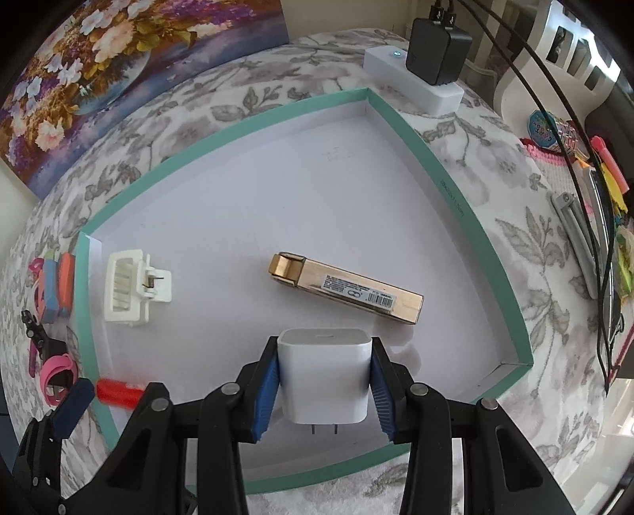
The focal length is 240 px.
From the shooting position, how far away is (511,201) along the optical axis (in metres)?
0.154

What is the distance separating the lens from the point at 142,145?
0.656ft

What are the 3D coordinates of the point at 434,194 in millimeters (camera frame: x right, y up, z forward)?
(77, 57, 146)

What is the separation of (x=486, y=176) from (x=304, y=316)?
18.8 centimetres

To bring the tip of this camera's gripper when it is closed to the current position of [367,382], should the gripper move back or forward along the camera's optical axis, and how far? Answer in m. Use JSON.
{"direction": "back", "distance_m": 0.028}

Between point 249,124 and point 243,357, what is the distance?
0.541 feet

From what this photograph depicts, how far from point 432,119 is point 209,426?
26.9 cm

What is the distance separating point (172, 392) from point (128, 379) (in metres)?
0.049

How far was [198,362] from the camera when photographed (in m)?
0.137

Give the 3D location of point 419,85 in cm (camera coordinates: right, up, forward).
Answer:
(9.3, 18.4, 16.3)

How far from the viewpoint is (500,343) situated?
0.403 ft

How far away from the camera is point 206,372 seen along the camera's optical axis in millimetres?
135

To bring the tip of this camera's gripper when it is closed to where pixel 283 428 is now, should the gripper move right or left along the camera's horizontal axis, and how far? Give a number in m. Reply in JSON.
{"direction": "left", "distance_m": 0.024}

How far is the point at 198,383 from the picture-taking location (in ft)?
0.439

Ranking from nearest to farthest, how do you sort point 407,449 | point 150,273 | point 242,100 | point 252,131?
1. point 407,449
2. point 150,273
3. point 252,131
4. point 242,100

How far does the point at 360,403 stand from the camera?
100 mm

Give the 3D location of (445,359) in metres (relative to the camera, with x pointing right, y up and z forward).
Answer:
(0.076, -0.049, 0.128)

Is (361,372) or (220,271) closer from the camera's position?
(361,372)

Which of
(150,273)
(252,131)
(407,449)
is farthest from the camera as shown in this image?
(252,131)

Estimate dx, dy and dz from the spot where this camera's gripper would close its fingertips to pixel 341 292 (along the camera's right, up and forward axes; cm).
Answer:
(0.9, 3.0, -0.9)

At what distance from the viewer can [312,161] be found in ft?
0.544

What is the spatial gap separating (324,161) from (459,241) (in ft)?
0.363

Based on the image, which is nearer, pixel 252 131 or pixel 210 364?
pixel 210 364

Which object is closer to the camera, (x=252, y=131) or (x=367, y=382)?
(x=367, y=382)

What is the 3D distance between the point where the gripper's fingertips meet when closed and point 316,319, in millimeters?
17

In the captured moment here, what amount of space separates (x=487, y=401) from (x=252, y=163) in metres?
0.204

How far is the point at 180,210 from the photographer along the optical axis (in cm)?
16.5
